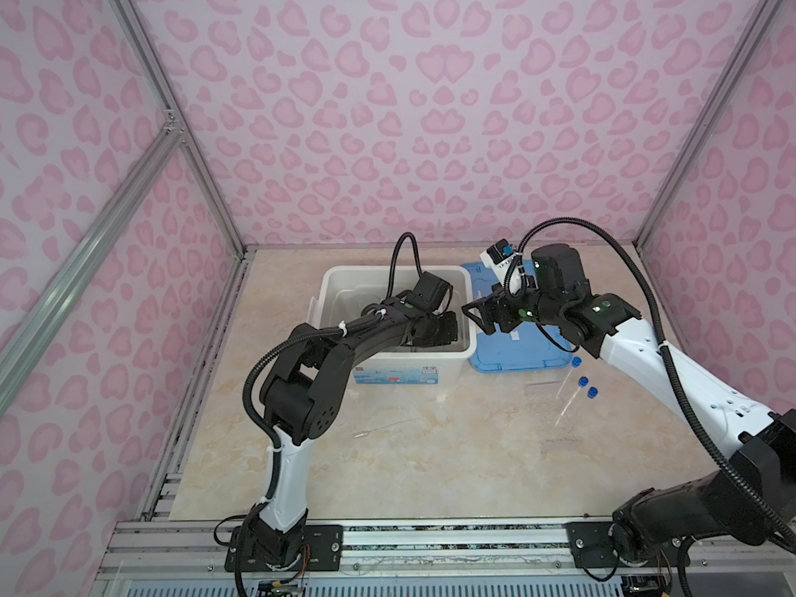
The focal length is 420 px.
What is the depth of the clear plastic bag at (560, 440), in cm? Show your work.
Opposite edges: (537, 440), (584, 440)
True size ≈ 9.8 cm
Apparent size = 584 − 537 = 47 px
Depth = focal length × true size / apparent size = 420 × 9.8 / 47 = 87.6 cm
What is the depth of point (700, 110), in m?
0.955
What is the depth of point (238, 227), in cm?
120.8
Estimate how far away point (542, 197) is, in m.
1.152
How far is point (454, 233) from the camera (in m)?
1.237
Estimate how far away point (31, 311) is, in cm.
60.5
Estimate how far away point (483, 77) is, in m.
0.911
